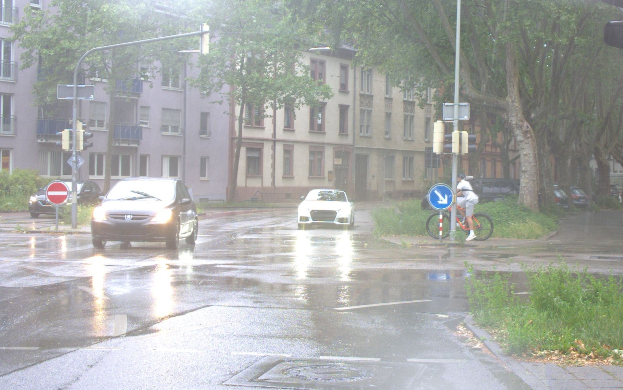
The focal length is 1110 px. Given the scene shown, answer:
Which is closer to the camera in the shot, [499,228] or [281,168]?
[499,228]

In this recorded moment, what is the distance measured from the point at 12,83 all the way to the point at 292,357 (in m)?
49.8

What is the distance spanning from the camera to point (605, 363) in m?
9.16

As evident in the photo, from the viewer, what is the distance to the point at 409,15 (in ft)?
148

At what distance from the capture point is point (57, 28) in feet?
193

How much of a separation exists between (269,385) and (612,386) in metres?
2.52

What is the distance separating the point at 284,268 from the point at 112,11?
118 ft

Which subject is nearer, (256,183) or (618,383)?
(618,383)

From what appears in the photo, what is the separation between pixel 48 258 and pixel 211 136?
135 ft

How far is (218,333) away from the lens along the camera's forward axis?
10.4 metres

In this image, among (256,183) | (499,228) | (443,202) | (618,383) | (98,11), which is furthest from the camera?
(256,183)

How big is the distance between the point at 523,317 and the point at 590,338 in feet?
3.96

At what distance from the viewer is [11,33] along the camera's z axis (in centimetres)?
5612

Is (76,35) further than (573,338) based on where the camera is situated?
Yes

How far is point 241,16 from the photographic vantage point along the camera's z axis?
6365 cm

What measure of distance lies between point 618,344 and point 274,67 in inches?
2180

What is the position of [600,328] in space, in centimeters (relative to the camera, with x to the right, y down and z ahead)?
(259, 121, 989)

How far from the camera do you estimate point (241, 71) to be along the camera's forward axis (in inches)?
2552

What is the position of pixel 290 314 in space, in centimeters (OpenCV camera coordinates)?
(-20, 132, 1199)

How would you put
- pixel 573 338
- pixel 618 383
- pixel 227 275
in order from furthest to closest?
1. pixel 227 275
2. pixel 573 338
3. pixel 618 383

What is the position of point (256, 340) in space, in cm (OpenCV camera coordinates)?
(-48, 135, 1014)

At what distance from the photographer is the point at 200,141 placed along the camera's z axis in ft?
228

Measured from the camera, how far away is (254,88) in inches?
2624
